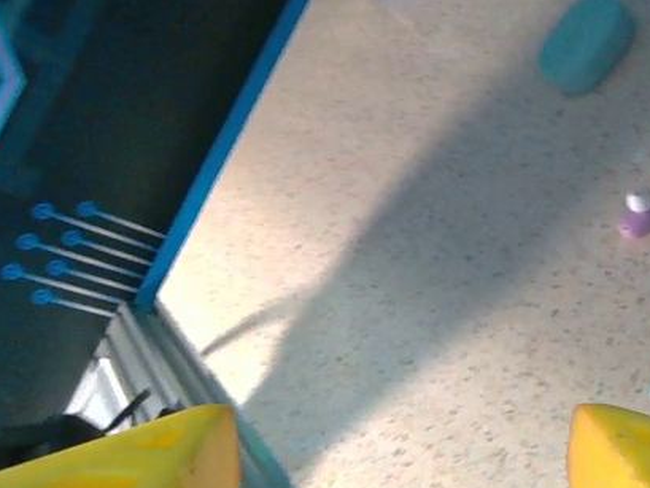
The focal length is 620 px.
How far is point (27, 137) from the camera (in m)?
0.633
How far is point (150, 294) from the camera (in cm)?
72.2
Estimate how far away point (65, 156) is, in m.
0.658
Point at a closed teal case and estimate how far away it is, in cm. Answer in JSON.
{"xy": [587, 42], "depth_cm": 35.5}
